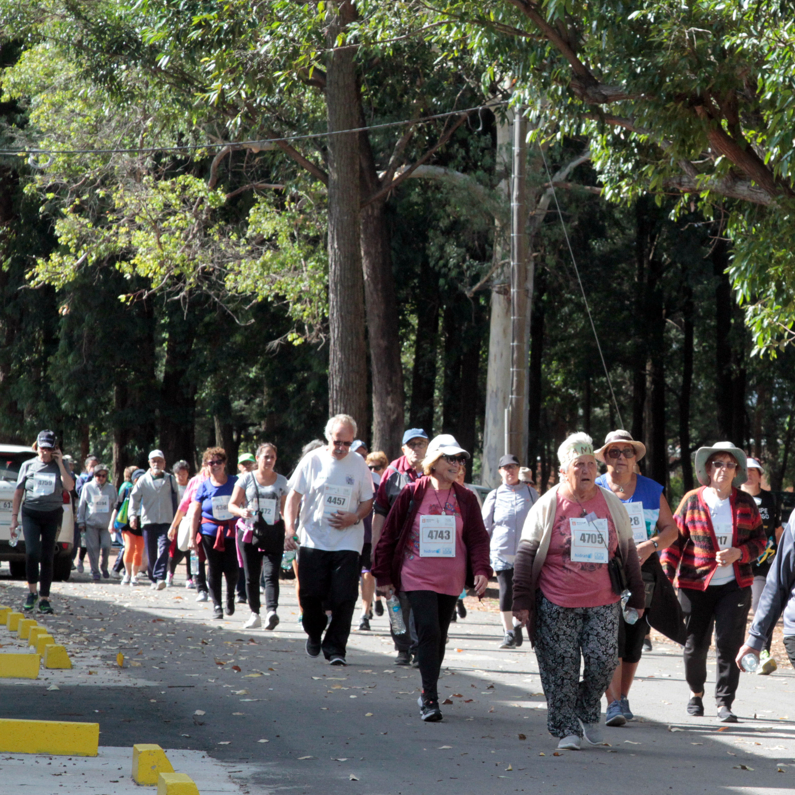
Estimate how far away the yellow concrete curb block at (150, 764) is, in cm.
1310.2
